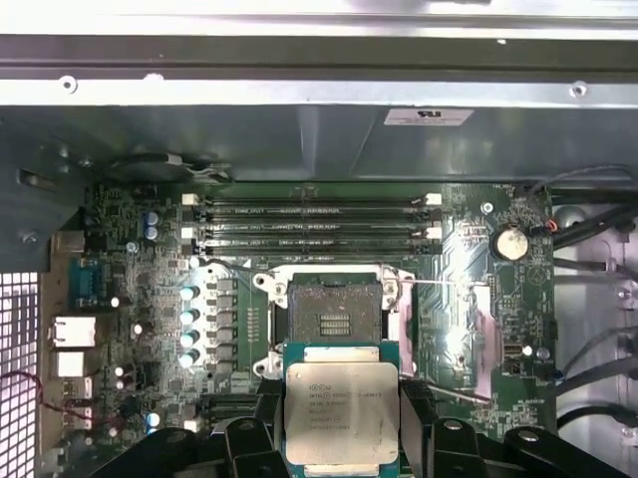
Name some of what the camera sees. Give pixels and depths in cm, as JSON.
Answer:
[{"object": "cpu", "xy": [341, 410], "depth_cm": 14.9}, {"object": "motherboard", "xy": [121, 250], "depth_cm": 25.3}, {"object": "socket", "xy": [334, 321], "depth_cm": 24.9}]

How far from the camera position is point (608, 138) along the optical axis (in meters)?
0.166

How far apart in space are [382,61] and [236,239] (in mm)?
168

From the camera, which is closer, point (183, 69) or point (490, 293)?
point (183, 69)

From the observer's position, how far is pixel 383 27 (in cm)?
10.5

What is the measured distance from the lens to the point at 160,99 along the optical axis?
0.105 m

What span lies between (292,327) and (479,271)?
0.126 meters

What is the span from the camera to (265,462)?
0.092 m

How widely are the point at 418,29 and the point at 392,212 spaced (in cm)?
15.3

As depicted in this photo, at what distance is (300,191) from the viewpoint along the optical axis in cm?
25.4

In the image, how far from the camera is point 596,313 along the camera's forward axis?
10.60 inches

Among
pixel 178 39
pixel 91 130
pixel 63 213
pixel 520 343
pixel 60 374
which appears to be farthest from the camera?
pixel 520 343

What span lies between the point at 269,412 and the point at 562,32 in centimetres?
14.1

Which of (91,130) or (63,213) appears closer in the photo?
(91,130)

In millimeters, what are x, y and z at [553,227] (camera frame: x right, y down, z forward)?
(143, -10, 237)

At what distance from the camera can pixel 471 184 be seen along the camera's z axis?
0.257 metres

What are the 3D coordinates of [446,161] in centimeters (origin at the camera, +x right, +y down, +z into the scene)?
(7.0, -4.5, 21.3)

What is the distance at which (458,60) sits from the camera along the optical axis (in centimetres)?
10.6
